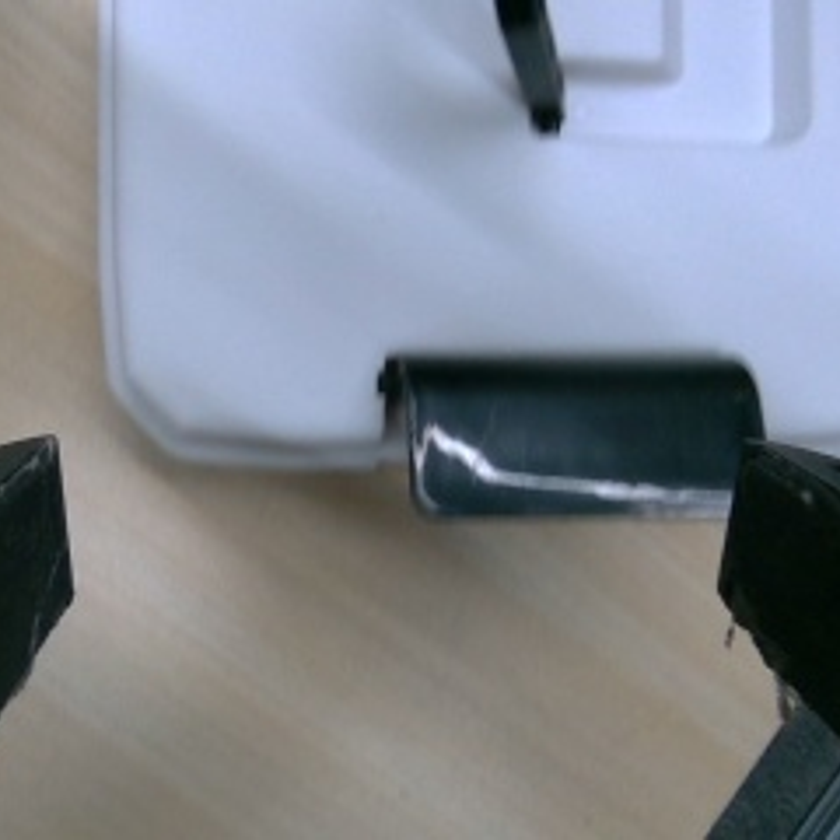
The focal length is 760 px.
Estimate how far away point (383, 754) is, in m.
0.176
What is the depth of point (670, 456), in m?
0.138
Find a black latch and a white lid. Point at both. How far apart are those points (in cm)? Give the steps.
Black latch: pixel (575, 435), depth ≈ 13.7 cm
White lid: pixel (323, 225), depth ≈ 15.0 cm
Difference across the image ≈ 6.1 cm
Depth difference = 15.0 - 13.7 = 1.3 cm
Total distance = √(difference across the image² + depth difference²) = √(6.1² + 1.3²) = 6.2 cm
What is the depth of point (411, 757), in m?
0.177
